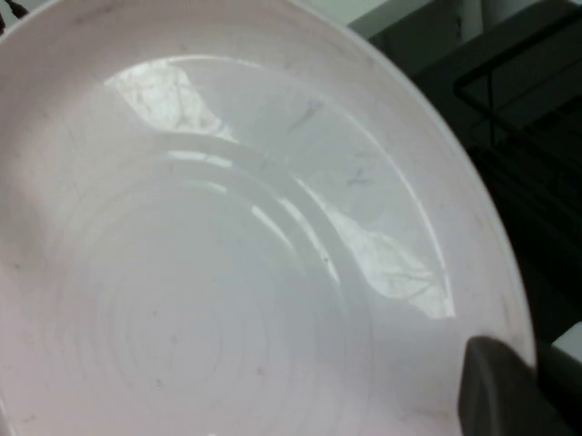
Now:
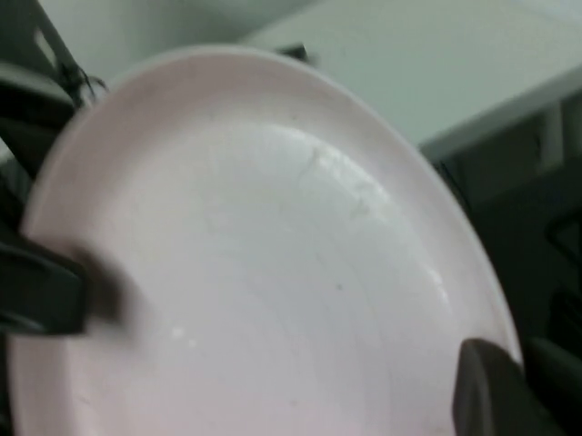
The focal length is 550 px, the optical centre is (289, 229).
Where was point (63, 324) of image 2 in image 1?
out of view
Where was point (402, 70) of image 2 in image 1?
out of view
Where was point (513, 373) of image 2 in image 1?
on the gripper
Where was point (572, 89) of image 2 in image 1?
out of view
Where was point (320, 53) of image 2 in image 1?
out of view
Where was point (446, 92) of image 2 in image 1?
out of view
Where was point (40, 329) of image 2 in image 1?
out of view
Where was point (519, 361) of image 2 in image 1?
on the gripper
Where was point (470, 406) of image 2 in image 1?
on the gripper
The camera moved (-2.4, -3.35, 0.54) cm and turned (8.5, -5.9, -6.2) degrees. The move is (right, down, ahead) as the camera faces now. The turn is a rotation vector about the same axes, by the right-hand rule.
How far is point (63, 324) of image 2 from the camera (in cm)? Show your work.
In image 1: out of view, so can't triangulate
Estimated depth ≈ 17.9 cm
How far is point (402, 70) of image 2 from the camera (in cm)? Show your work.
In image 1: out of view, so can't triangulate
Estimated depth ≈ 86.9 cm
